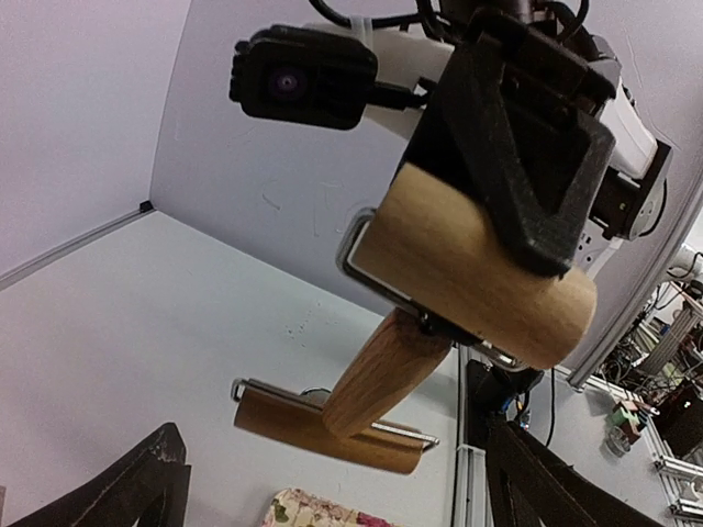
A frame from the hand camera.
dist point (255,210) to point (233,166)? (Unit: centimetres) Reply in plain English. The actual distance between point (255,210) and point (233,166) is close to 10.0cm.
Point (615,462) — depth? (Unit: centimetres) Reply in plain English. The range from the camera to point (615,462) is 49.5cm.
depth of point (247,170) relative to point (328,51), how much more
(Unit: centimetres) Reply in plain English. The difference in camera distance, point (247,170) minus point (328,51), is 58.2cm.
